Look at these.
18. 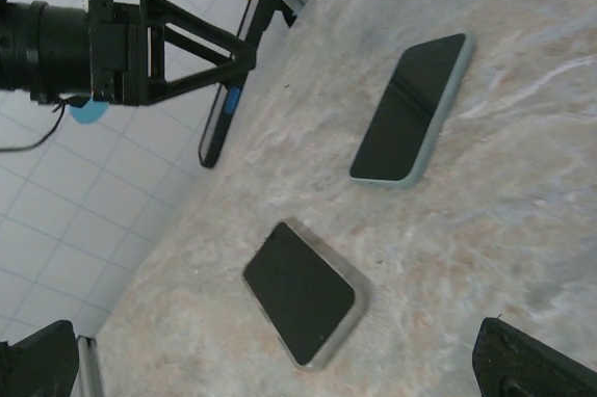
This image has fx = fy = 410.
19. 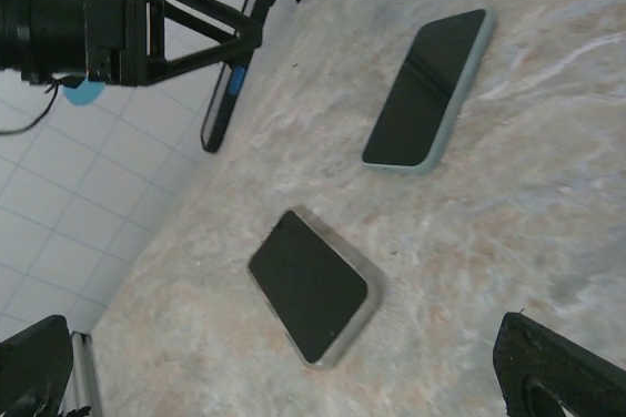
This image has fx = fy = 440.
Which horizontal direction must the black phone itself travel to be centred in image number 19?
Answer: Left.
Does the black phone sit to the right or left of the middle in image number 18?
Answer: Right.
